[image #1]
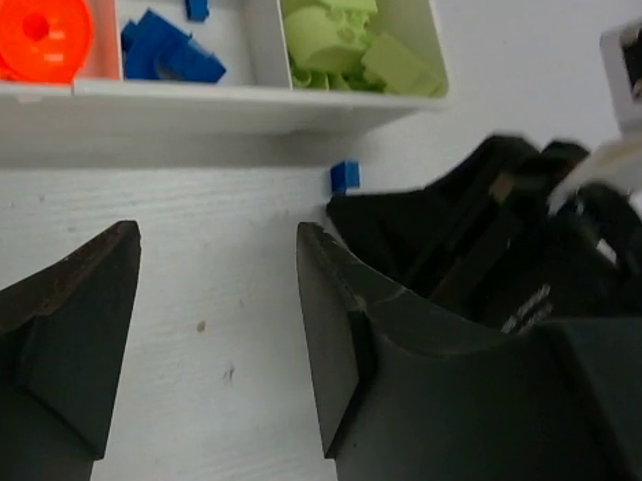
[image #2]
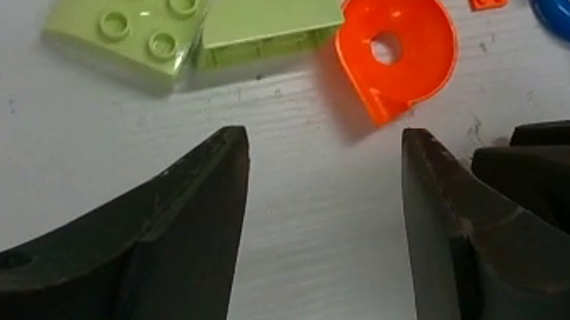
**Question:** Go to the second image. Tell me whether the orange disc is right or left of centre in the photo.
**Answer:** Right

